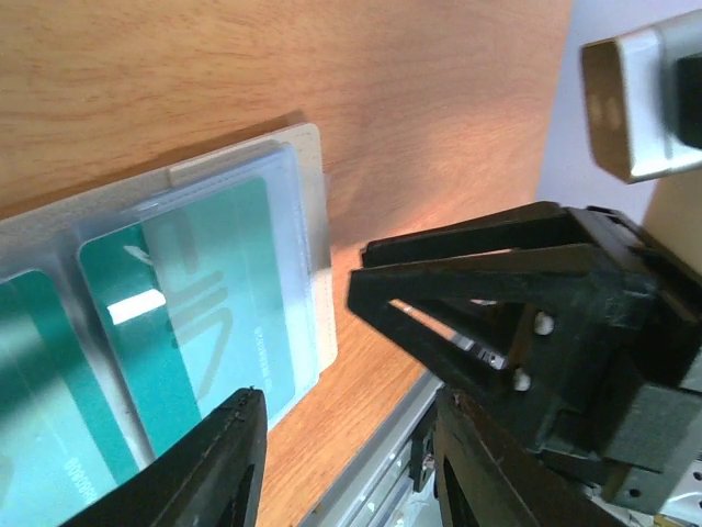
**Moving forward 6 centimeters along where it's aimed, does the hand stay short of the teal card seen at <183, 282>? (Y/N)**
N.

**lateral delta fingertips to the teal card seen at <183, 282>**
4 centimeters left.

**In the tool frame, what's the up/down move from the current aim to the teal card seen at <183, 282>?**
2 centimeters up.

